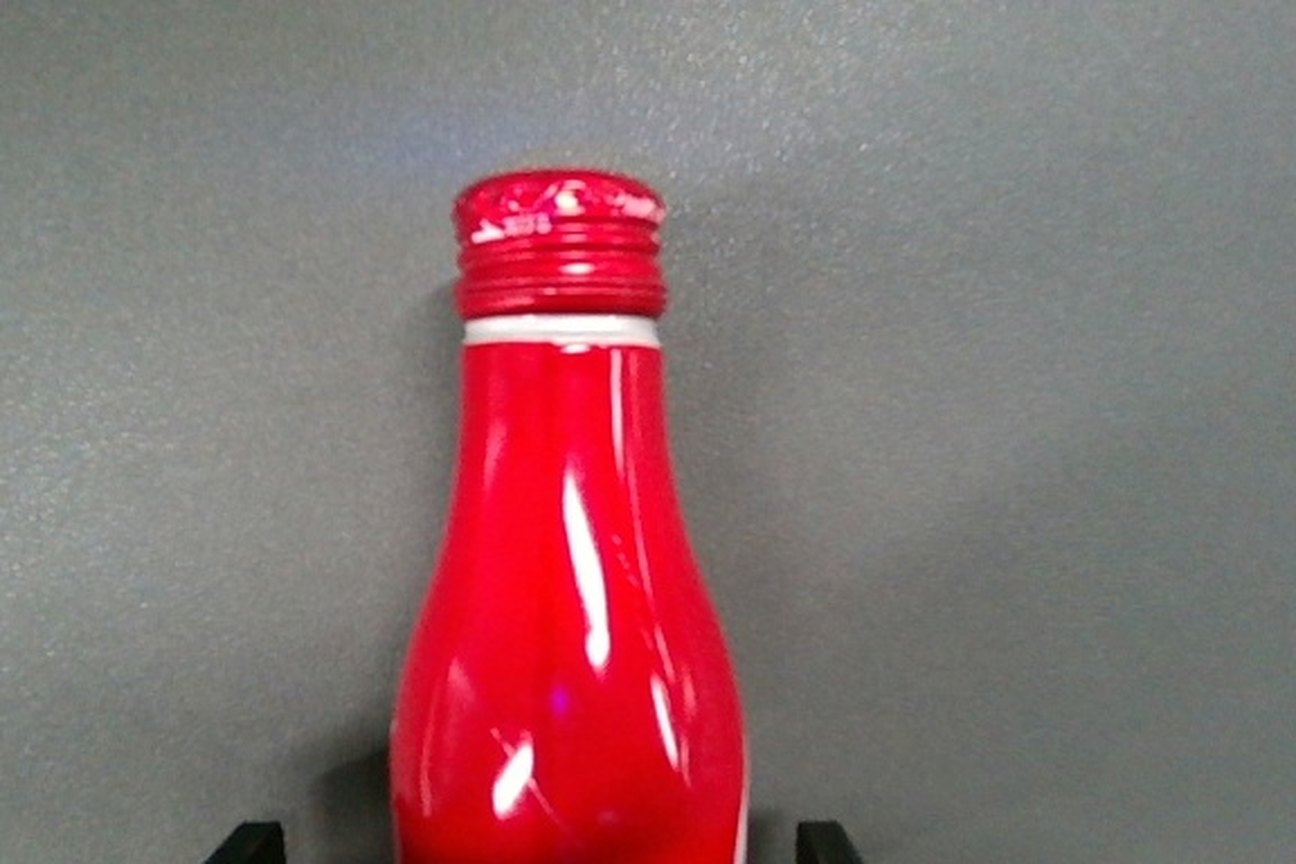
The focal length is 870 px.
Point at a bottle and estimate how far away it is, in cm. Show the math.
Position in the image: (568, 743)
Edges: (417, 625), (716, 625)
Size in pixels = 716 - 417 = 299 px
Physical size: about 4.2 cm
Distance = focal length * physical size / size in pixels = 870 * 4.2 / 299 = 12.2 cm
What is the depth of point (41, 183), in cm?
13.1
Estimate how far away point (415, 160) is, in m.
0.135
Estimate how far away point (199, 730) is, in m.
0.145
